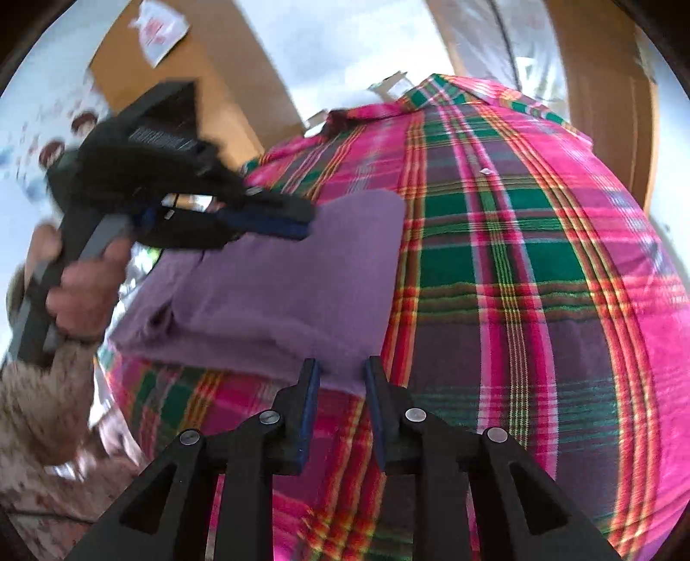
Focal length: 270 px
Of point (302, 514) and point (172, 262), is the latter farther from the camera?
yes
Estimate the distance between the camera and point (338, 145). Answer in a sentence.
The depth at point (338, 145) is 45.9 cm.
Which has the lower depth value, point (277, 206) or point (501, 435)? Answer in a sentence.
Between point (277, 206) and point (501, 435), the one closer to the camera is point (501, 435).
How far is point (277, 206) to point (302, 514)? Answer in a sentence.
The vector from point (277, 206) to point (302, 514) has a length of 16.4 cm.
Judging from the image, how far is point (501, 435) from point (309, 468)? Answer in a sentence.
The vector from point (501, 435) to point (309, 468) has a length of 9.4 cm.
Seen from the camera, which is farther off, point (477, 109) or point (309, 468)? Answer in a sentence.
Measured from the camera, the farther of point (477, 109) and point (309, 468) is point (477, 109).
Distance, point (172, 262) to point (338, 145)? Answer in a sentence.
Between point (172, 262) and point (338, 145), the distance is 36.5 cm.
